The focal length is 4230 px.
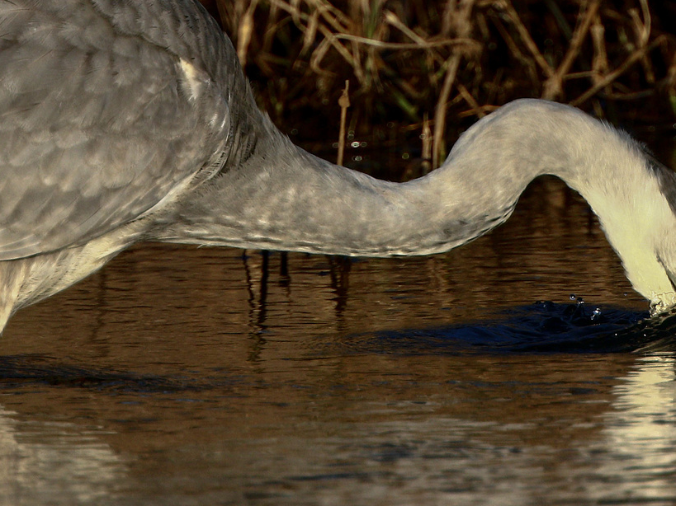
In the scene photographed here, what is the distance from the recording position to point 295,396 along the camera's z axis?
10.00m

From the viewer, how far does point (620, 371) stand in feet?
35.0

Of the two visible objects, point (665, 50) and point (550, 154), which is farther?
point (665, 50)

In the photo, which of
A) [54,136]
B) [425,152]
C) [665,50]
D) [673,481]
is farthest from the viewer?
[665,50]

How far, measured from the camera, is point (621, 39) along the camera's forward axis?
16.3 metres

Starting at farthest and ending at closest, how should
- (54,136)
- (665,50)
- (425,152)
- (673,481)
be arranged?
(665,50), (425,152), (54,136), (673,481)

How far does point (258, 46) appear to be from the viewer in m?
16.0

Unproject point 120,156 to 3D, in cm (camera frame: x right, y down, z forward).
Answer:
(-55, -24, 1075)

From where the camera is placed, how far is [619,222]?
38.2 ft

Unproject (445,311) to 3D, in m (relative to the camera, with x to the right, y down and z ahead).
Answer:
(0.30, 0.16, 11.75)

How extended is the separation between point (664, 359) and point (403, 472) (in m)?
2.43

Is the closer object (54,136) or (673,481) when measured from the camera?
(673,481)

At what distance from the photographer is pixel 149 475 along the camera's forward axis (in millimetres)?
8772

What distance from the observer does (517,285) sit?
12.2 metres

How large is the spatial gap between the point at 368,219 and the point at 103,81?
0.93 metres

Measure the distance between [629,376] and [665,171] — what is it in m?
1.21

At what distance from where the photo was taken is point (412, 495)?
27.3 ft

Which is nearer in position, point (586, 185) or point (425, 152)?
point (586, 185)

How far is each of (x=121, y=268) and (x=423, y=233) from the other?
2.13 metres

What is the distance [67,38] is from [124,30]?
196 mm

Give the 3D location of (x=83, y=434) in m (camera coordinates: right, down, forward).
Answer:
(-0.57, 0.41, 9.46)

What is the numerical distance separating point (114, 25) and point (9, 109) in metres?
0.36

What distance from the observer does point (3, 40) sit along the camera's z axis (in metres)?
10.7
